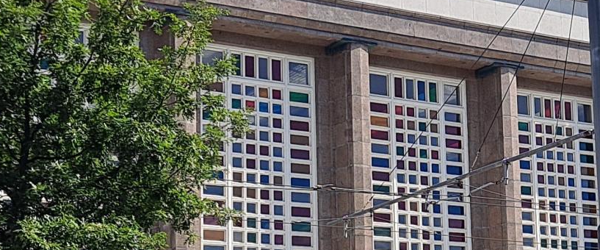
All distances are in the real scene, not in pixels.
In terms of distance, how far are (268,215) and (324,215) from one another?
1.82m

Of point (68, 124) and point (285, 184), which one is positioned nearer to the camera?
point (68, 124)

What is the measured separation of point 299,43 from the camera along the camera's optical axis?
127 feet

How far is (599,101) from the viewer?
1640 centimetres

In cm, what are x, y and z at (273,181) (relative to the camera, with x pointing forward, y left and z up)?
(3764, 74, -155)

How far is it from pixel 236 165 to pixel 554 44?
11.6 metres

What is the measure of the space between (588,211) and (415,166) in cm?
650

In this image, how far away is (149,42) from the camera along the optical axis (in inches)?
1439

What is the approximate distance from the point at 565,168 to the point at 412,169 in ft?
18.5

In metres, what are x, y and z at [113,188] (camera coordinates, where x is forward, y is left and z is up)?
(18.22, 2.51, -0.86)

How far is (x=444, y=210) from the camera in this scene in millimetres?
40360

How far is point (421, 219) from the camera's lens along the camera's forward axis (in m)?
39.9

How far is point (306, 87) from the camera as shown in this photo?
38883mm

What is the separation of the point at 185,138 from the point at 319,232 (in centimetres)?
1947

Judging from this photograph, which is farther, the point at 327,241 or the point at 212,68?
the point at 327,241

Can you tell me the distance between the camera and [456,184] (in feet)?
133

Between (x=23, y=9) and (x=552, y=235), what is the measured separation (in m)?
27.0

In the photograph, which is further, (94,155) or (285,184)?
(285,184)

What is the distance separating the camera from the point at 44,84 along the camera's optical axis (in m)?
17.7

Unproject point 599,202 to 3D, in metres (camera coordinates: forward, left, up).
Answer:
(16.76, -3.63, -0.94)

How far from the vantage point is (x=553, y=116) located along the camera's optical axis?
43176 mm
